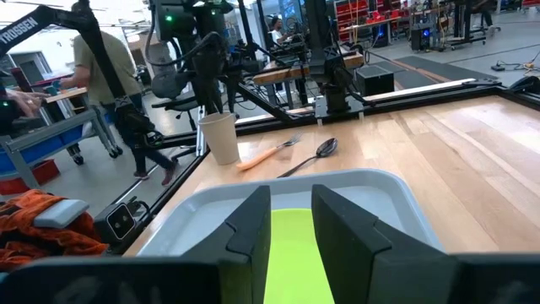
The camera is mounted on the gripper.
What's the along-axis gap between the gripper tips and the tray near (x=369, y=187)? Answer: roughly 27.1 cm
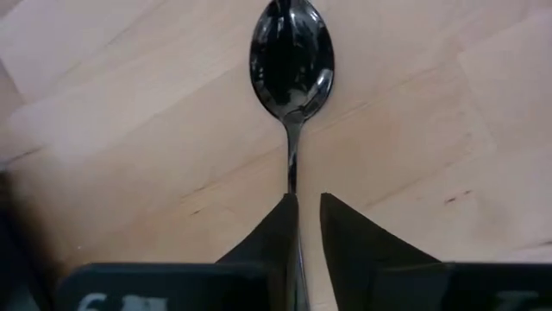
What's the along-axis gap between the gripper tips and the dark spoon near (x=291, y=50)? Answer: roughly 4.0 cm
